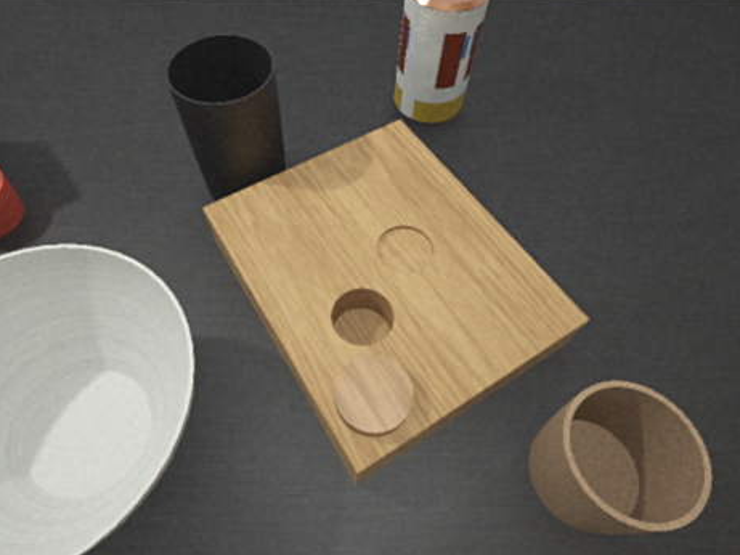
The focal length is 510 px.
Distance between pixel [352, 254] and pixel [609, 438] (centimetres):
20cm
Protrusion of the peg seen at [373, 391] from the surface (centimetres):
1cm
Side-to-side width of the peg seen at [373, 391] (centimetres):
5cm
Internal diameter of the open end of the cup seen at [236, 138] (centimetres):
7cm
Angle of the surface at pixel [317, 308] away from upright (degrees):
90 deg
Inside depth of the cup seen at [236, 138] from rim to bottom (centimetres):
11cm
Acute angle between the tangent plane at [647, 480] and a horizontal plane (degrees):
85 deg
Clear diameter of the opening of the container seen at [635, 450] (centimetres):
7cm
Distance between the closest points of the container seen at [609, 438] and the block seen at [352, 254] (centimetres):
3cm
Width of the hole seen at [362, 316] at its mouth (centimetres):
4cm
